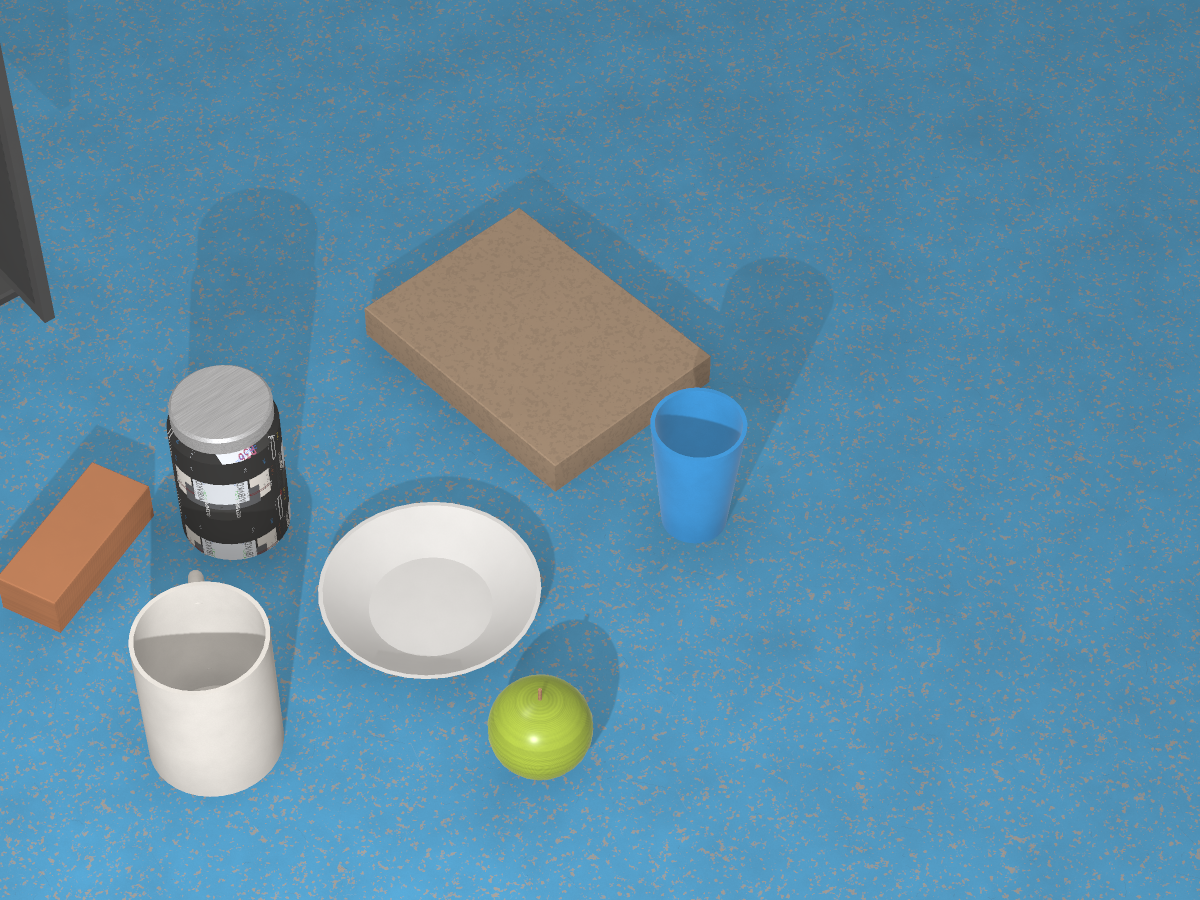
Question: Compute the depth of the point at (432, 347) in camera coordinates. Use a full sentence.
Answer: The point at (432, 347) has a depth from the camera of 2.08 m.

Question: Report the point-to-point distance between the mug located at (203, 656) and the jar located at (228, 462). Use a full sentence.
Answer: A straight line from the mug located at (203, 656) to the jar located at (228, 462) would be 0.13 m long.

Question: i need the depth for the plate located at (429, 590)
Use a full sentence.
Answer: In this image, the depth of the plate located at (429, 590) is roughly 1.97 m.

